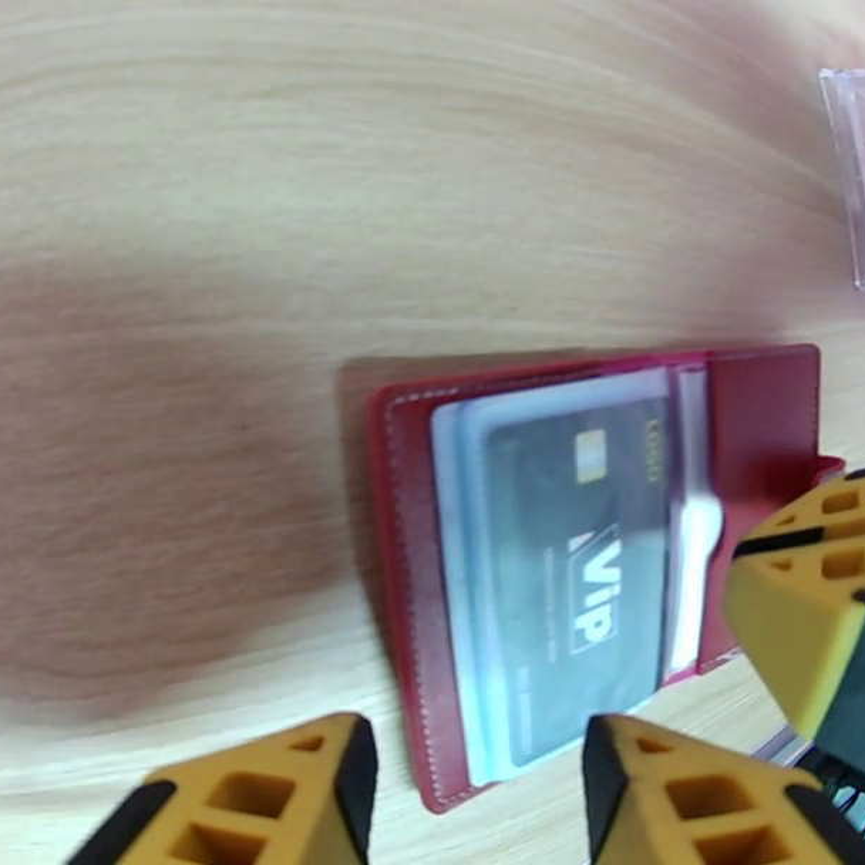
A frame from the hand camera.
If the dark credit card @ (576, 481) were pushed to the right in the image, would it end up nearer the photo's centre? -> no
A person stands in front of the camera, facing it. Which of their hands, right or left, is nearer to the dark credit card @ (576, 481)? -> left
